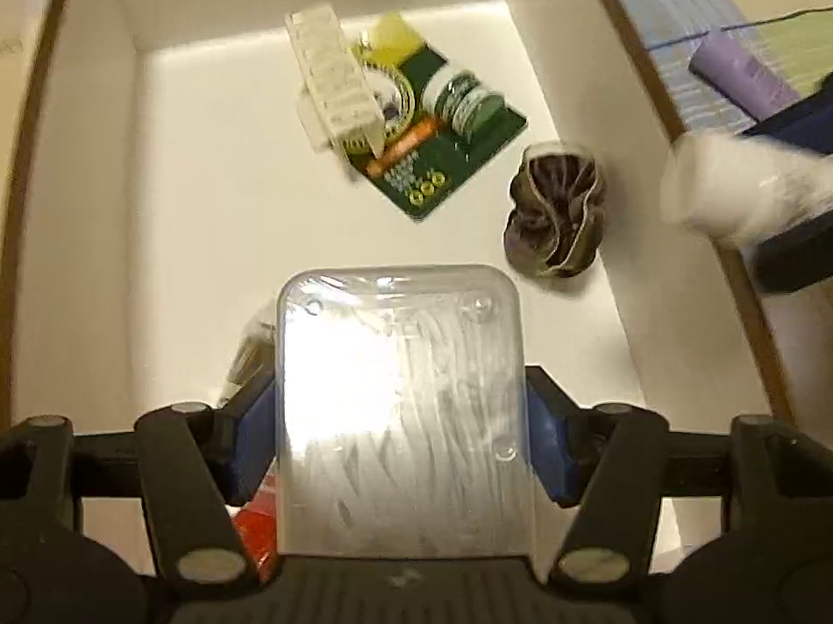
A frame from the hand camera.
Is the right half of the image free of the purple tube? no
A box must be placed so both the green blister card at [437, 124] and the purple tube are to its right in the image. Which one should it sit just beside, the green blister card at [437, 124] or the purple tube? the green blister card
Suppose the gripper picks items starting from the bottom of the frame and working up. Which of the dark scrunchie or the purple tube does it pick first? the dark scrunchie
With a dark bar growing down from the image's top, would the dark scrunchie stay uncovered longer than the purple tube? yes
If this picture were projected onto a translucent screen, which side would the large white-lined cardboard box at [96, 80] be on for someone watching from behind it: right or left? right
